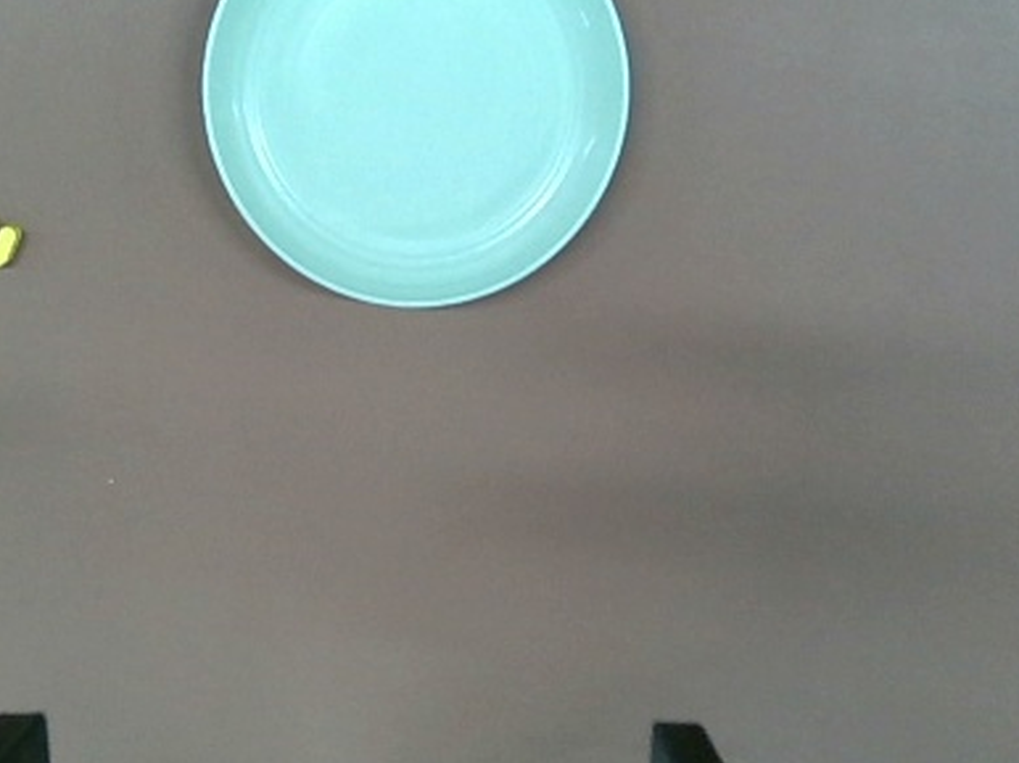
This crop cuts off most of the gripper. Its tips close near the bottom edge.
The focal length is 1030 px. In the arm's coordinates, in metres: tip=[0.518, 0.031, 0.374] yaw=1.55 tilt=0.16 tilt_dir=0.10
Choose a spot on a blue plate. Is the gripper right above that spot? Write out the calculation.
Blue plate: pixel (415, 69)
Where the gripper would land: (381, 294)
Offset right in the image: about 0.019 m
Offset up in the image: about 0.106 m
Image right, in the arm's axes = (cos(yaw), sin(yaw)) = (cos(1.55), sin(1.55)) = (0.021, 1.000)
Image up, in the arm's axes = (-sin(yaw), cos(yaw)) = (-1.000, 0.021)
Move = offset right * image right + offset up * image up = 0.019 * (0.021, 1.000) + 0.106 * (-1.000, 0.021) = (-0.106, 0.021) m
Goal = tip + move = (0.518, 0.031) + (-0.106, 0.021) = (0.412, 0.052) m
Distance to move = sqrt((-0.106)^2 + 0.021^2) = 0.108 m
Lined up (within 0.02 m)? 0.108 >= 0.02, so no
